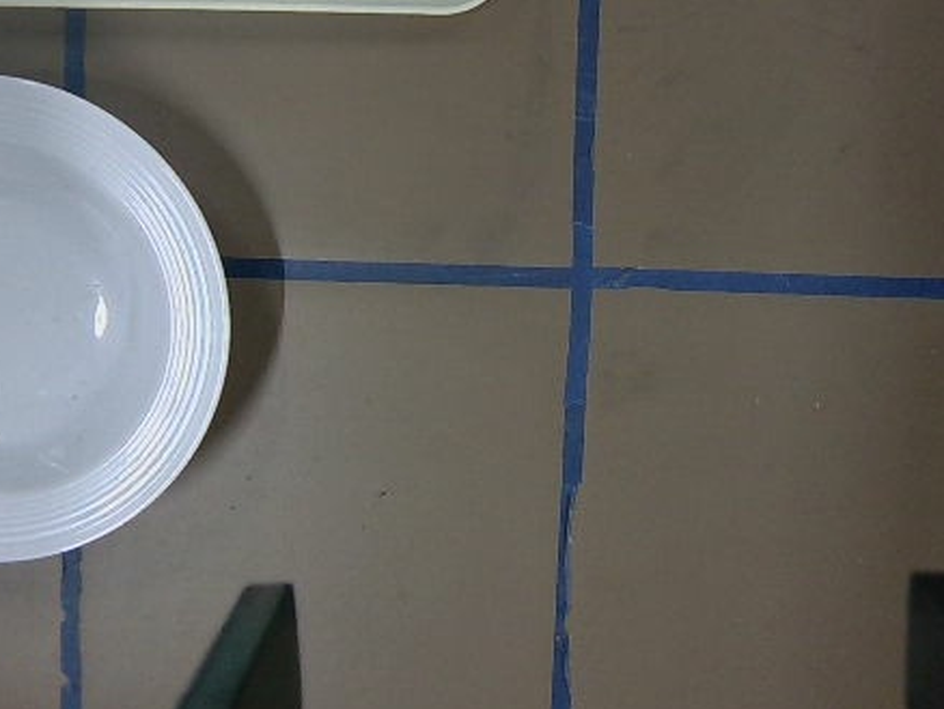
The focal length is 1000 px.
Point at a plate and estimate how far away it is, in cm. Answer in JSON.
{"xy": [11, 317], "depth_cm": 47.8}
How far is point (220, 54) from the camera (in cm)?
47.4
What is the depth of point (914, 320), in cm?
48.9
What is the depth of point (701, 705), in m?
0.503
